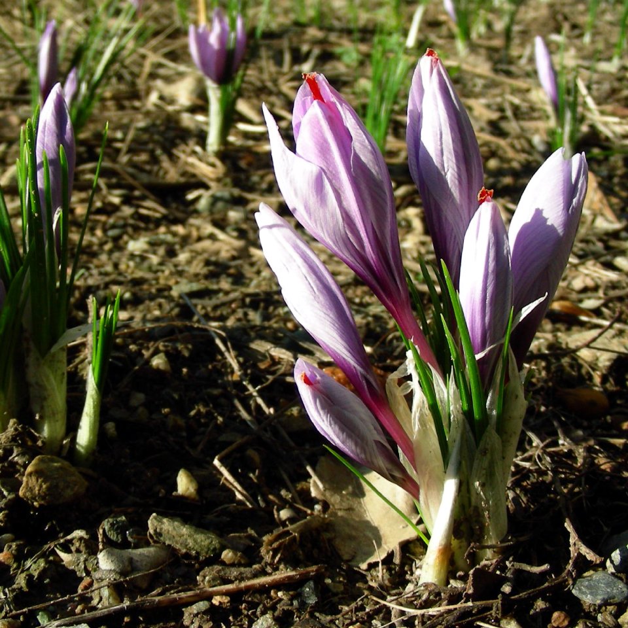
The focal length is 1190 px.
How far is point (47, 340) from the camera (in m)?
0.29
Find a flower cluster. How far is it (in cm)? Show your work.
Pixel: (373, 254)
Edges: (428, 50), (444, 575)
Apparent size = sqrt((444 - 428)**2 + (575 - 50)**2) = 525 px
Actual size ~ 11.1 cm
Distance from the camera = focal length * actual size / apparent size = 1190 * 11.1 / 525 = 25.2 cm
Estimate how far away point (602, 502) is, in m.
0.29
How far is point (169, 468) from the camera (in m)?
0.31
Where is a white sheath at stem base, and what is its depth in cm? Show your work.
Pixel: (443, 526)
Edges: (434, 582), (458, 436)
Apparent size = sqrt((458 - 434)**2 + (582 - 436)**2) = 148 px
Actual size ~ 3.2 cm
Distance from the camera = focal length * actual size / apparent size = 1190 * 3.2 / 148 = 25.7 cm
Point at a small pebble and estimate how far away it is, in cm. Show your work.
Pixel: (52, 482)
Edges: (22, 481), (86, 483)
Apparent size = sqrt((86 - 22)**2 + (483 - 481)**2) = 64 px
Actual size ~ 1.5 cm
Distance from the camera = focal length * actual size / apparent size = 1190 * 1.5 / 64 = 27.9 cm
